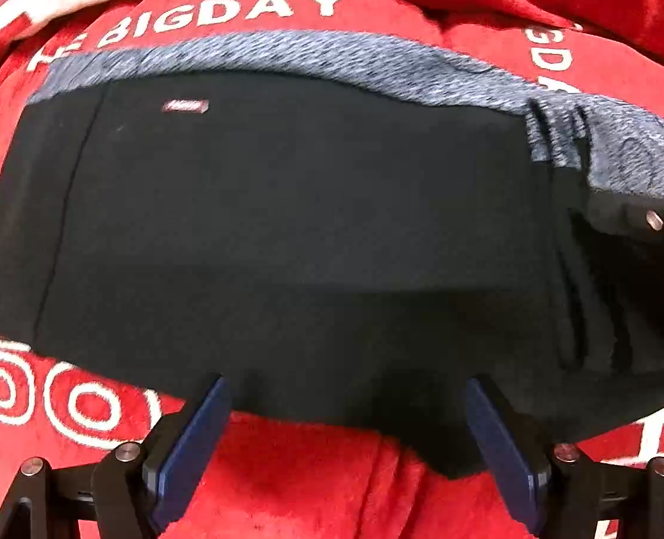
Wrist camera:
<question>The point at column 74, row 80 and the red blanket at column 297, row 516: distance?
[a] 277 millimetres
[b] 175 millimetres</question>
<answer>a</answer>
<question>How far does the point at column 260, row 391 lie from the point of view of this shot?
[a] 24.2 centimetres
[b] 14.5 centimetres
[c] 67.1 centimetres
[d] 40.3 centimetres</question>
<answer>b</answer>
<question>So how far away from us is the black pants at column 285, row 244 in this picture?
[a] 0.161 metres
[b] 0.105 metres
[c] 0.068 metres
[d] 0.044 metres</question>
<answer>a</answer>
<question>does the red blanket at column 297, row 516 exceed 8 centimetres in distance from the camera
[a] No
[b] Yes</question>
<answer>b</answer>
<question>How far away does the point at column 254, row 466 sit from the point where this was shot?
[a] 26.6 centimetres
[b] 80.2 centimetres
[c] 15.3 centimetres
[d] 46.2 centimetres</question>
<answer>c</answer>
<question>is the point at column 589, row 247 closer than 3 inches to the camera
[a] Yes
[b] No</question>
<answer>b</answer>
